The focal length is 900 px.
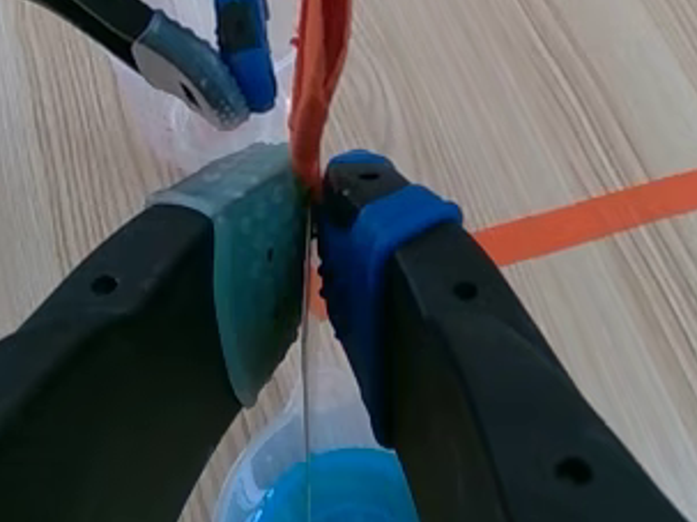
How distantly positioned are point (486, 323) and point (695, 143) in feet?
1.319

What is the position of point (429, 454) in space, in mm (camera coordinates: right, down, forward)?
(8, 18, 89)

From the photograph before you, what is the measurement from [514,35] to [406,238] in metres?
0.394

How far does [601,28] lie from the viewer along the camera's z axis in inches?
18.59

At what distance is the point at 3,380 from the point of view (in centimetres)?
7.6

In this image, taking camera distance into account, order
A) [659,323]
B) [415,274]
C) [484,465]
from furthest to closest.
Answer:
[659,323], [415,274], [484,465]

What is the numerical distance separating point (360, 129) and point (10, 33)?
0.602ft

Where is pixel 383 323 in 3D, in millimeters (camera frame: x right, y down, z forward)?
(4, 7, 104)

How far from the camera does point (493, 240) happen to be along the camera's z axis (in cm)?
41.8

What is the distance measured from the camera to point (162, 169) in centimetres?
42.6

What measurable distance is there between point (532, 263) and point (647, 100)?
117mm

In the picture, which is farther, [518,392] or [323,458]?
[323,458]

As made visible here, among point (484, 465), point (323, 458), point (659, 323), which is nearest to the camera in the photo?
point (484, 465)

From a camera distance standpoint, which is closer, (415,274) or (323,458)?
(415,274)

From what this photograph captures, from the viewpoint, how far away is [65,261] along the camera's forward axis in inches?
15.94

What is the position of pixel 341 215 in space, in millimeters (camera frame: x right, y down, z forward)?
(-1, -6, 110)

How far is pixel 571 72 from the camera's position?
18.10 inches

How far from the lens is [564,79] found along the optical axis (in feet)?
1.500

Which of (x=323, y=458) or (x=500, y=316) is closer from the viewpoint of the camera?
(x=500, y=316)

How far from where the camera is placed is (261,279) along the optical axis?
11.5cm

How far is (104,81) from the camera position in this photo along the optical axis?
1.457 feet

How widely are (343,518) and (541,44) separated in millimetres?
261
